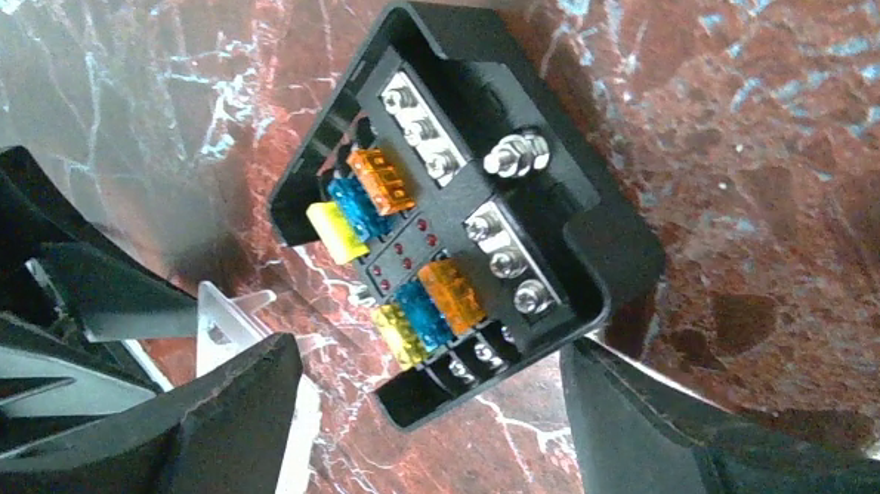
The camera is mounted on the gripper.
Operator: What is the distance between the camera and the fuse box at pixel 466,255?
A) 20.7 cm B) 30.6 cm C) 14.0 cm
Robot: C
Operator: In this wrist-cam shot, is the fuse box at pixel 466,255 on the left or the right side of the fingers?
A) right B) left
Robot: A
